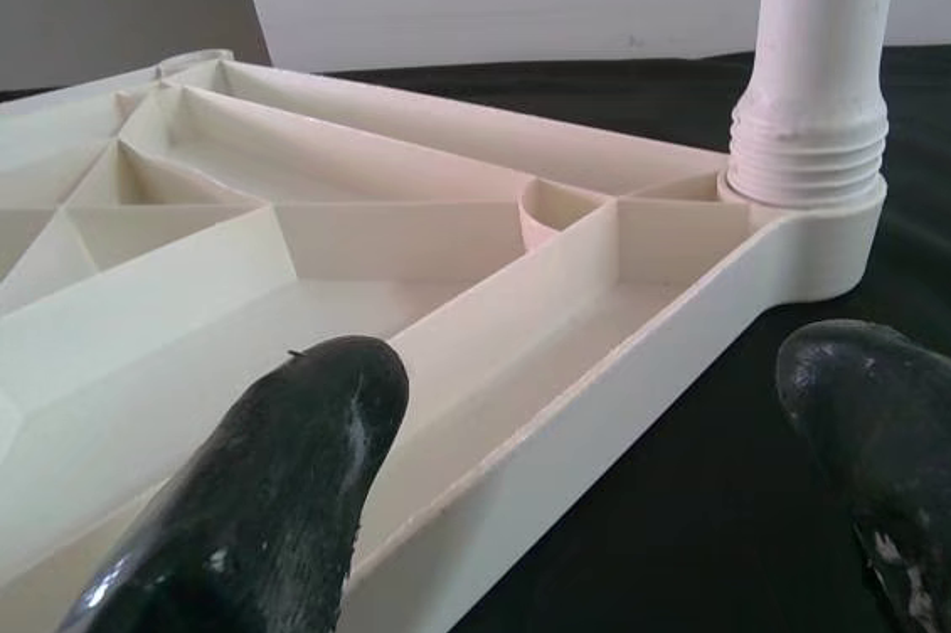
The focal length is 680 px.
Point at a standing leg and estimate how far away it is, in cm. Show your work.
Location: (817, 49)
Endpoints: (757, 44), (879, 57)
Apparent span = sqrt((879 - 757)**2 + (57 - 44)**2) = 123 px
Physical span ~ 3.4 cm
Distance = focal length * physical span / apparent span = 680 * 3.4 / 123 = 18.8 cm
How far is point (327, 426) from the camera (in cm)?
7.3
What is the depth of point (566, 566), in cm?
13.7
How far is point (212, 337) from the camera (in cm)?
22.0
